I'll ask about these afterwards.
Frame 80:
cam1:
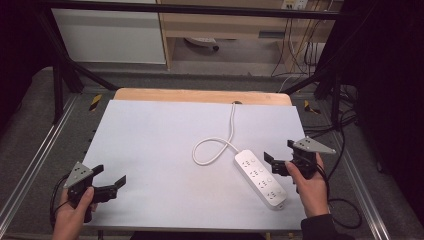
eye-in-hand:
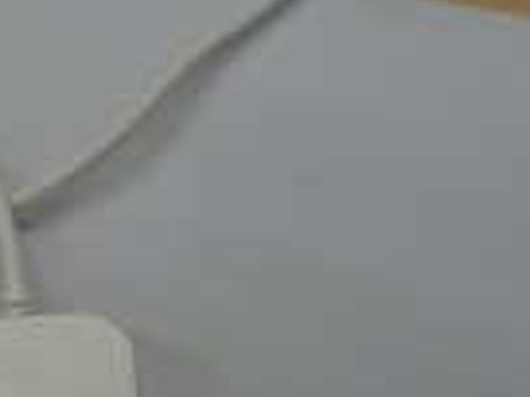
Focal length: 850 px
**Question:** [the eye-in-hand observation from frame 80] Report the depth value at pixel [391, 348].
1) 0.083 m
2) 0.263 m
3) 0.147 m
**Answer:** 2) 0.263 m

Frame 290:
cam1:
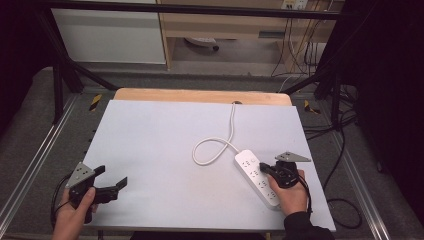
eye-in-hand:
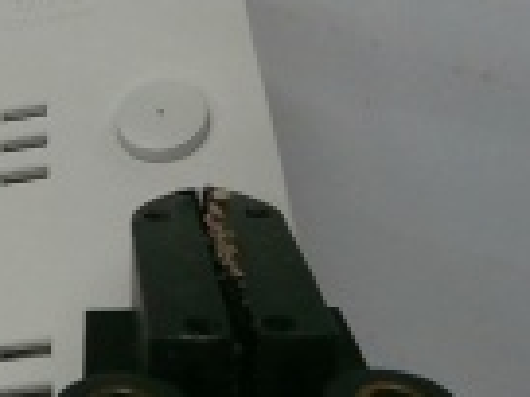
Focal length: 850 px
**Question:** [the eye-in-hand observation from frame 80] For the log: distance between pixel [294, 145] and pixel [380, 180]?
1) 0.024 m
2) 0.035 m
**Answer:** 2) 0.035 m

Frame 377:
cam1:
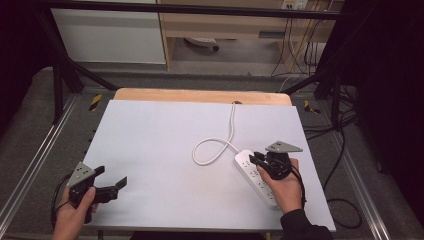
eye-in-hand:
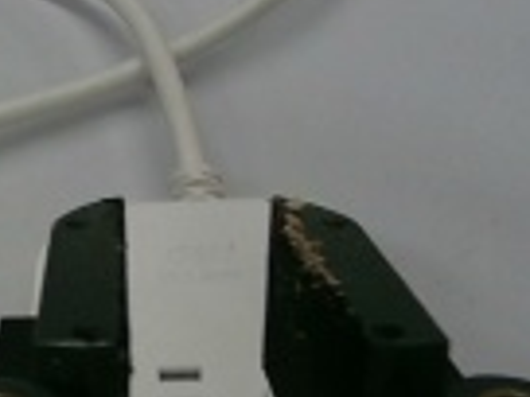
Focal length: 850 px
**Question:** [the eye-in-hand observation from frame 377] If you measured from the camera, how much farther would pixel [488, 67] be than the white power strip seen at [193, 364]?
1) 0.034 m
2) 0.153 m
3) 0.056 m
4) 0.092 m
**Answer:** 4) 0.092 m

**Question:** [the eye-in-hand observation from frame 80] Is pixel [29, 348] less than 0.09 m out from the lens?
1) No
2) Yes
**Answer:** 1) No

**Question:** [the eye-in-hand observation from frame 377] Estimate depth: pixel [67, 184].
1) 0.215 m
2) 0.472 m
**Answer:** 1) 0.215 m

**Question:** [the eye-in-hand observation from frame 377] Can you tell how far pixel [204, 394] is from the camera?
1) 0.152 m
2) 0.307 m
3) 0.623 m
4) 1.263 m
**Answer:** 1) 0.152 m

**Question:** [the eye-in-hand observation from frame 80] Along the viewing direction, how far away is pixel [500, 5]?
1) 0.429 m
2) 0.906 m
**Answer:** 1) 0.429 m

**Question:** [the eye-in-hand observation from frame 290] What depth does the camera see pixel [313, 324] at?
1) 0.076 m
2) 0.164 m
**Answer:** 1) 0.076 m

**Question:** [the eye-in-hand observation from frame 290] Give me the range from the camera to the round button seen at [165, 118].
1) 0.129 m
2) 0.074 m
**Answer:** 1) 0.129 m

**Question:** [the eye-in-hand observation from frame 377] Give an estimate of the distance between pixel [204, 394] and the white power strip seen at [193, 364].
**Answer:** 0.006 m

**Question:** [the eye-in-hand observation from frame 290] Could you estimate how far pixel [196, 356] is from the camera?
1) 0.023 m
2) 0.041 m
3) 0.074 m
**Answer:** 3) 0.074 m

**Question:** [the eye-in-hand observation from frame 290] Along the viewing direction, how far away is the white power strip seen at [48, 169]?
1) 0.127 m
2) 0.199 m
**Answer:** 1) 0.127 m

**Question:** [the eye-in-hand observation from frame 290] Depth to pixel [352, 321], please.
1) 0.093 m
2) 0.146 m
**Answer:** 2) 0.146 m

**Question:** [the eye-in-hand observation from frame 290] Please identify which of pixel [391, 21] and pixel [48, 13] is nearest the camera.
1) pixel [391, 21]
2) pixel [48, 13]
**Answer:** 2) pixel [48, 13]

